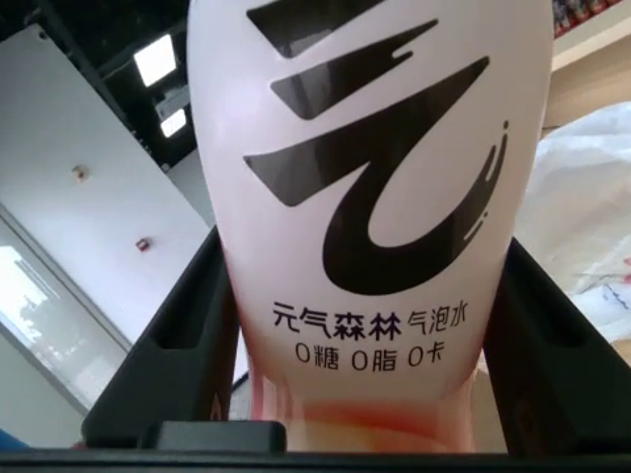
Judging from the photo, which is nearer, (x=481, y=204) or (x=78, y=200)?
(x=481, y=204)

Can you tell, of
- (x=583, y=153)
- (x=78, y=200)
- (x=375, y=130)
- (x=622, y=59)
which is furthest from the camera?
(x=78, y=200)

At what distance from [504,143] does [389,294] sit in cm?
3.1

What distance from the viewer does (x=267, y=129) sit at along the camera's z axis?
6.4cm

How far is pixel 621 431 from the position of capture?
62 mm

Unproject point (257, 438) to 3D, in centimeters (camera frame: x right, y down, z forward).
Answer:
(-0.8, 2.9, 6.2)

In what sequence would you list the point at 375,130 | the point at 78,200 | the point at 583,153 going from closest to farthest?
1. the point at 375,130
2. the point at 583,153
3. the point at 78,200

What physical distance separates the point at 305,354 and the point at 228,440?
2.5 centimetres

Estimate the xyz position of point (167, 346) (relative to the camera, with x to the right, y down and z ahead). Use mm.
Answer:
(-29, 21, 84)

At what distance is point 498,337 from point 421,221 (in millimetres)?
42

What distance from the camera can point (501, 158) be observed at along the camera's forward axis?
0.068 meters

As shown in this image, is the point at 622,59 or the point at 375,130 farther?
the point at 622,59

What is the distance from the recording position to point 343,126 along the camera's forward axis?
6.1 cm

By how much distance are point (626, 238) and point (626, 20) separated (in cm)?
27.5

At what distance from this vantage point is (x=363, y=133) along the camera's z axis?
2.42 inches

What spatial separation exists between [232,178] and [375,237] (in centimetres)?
2.6

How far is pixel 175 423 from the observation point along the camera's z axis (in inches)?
2.56

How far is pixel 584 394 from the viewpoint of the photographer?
6.8cm

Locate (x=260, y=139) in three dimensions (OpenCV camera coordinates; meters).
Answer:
(-0.008, -0.015, 0.066)

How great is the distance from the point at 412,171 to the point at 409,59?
0.052 feet

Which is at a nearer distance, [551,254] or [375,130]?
[375,130]

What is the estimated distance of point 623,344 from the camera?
1.197 feet

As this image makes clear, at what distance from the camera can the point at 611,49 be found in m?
0.668
